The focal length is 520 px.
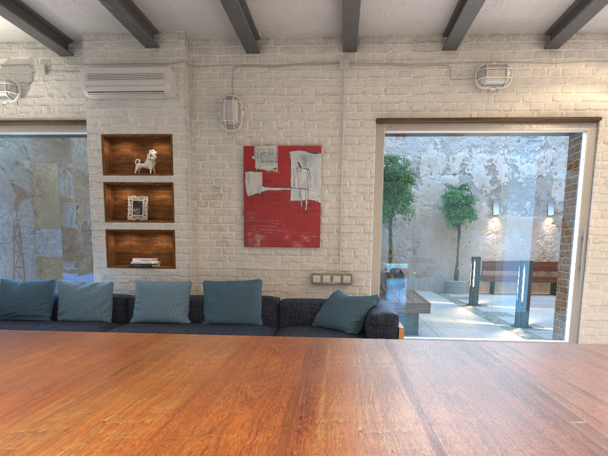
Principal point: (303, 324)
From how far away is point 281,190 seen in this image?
4.97 meters

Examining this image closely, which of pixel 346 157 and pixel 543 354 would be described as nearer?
pixel 543 354

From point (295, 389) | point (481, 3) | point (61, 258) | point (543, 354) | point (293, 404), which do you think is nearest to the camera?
point (293, 404)

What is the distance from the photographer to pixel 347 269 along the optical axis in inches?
200

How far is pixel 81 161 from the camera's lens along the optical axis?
5.20m

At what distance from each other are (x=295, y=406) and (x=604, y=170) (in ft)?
16.9

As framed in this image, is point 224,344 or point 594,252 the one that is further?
point 594,252

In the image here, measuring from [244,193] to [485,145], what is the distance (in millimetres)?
2331

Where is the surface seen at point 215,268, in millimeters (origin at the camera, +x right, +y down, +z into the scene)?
(-880, -557, 5166)

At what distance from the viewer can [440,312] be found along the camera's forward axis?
16.9ft

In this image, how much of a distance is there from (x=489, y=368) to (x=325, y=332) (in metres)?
3.35

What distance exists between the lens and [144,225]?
4.98 metres

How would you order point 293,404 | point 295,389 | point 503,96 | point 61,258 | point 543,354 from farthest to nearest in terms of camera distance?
point 61,258, point 503,96, point 543,354, point 295,389, point 293,404

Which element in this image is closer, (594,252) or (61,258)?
(594,252)

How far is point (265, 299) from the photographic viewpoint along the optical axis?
15.6ft

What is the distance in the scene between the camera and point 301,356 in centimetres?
101

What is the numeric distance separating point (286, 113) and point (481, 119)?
5.92 ft

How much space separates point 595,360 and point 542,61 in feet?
15.4

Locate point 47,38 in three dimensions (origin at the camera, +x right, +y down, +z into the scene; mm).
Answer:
(-2247, -2504, 4528)

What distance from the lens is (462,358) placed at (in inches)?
39.5

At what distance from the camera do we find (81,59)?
16.3ft

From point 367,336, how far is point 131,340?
297 centimetres

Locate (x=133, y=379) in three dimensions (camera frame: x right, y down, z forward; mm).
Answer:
(-272, 87, 826)
